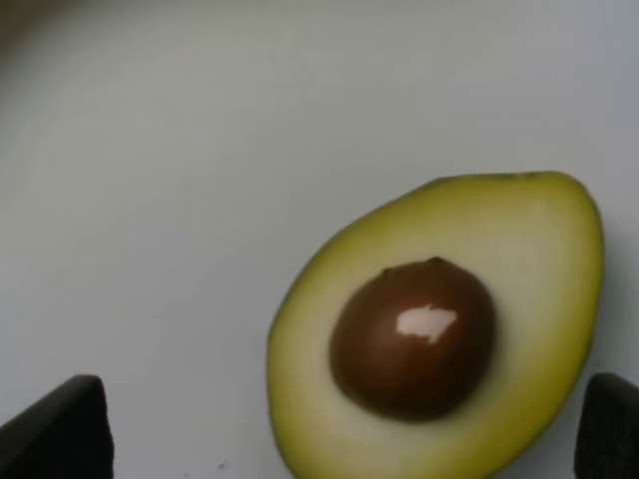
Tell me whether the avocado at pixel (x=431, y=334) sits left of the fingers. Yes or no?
No.

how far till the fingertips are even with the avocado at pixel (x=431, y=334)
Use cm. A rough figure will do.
1

